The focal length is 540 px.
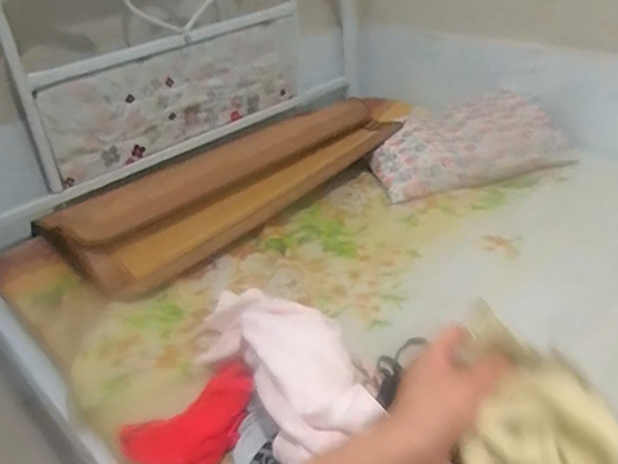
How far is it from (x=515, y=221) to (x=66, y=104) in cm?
94.9

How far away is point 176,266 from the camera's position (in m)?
1.01

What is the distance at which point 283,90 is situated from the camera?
1543mm

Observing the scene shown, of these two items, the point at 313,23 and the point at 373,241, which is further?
the point at 313,23

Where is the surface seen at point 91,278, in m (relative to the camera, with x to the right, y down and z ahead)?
(-0.405, 0.087, 1.008)

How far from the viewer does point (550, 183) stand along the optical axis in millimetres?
1248

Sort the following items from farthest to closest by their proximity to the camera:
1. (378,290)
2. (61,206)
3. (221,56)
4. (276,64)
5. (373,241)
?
(276,64)
(221,56)
(61,206)
(373,241)
(378,290)

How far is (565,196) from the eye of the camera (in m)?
1.20

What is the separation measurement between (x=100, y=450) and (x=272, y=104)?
1.03m

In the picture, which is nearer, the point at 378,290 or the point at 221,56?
the point at 378,290

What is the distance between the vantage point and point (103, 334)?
35.96 inches

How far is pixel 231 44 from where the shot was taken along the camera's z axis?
1.34 metres

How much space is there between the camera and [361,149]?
4.297 feet

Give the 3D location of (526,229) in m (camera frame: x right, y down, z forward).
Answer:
(0.438, -0.005, 1.091)

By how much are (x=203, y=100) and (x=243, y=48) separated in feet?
0.55

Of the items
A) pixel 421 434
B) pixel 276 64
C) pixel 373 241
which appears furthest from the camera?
pixel 276 64

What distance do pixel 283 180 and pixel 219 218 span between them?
196mm

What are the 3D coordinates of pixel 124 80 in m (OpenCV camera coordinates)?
(-0.402, -0.331, 1.179)

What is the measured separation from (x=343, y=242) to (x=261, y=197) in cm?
21.9

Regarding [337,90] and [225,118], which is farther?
[337,90]

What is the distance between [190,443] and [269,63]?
3.518ft

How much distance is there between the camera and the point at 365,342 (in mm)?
821

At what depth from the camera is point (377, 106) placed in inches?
65.24
